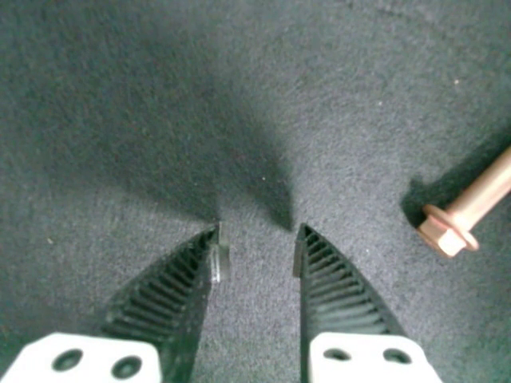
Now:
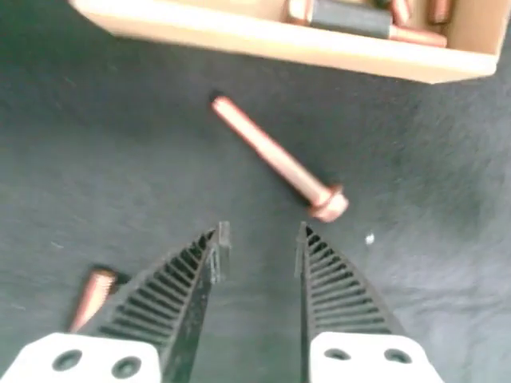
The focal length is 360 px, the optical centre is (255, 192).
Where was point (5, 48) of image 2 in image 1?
out of view
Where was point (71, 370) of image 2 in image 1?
on the gripper
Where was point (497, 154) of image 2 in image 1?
out of view
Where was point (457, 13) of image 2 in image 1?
out of view
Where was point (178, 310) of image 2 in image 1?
on the gripper
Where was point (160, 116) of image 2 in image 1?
out of view
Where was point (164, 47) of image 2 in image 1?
out of view
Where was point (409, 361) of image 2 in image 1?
on the gripper
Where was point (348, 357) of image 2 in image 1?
on the gripper
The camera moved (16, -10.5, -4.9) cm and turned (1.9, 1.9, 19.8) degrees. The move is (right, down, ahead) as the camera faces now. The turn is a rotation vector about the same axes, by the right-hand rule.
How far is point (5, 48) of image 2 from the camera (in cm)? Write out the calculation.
Same point in image 1: out of view, so can't triangulate
Depth: about 15.2 cm
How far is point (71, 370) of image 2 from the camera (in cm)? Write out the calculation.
Same point in image 1: it moves with the camera, so can't triangulate
Depth: about 6.8 cm
